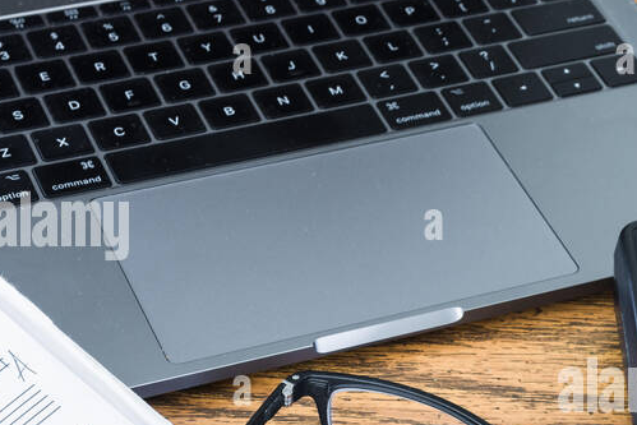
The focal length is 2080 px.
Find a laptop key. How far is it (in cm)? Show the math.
Location: (244, 143)
Opposite edges: (111, 166), (377, 116)
Apparent size = √((377 - 111)² + (166 - 116)²) = 271 px
Actual size ≈ 8.8 cm
Depth = focal length · actual size / apparent size = 2080 · 8.8 / 271 = 67.5 cm
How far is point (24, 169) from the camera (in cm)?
65.6
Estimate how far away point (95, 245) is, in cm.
63.9
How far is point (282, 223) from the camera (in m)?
0.655
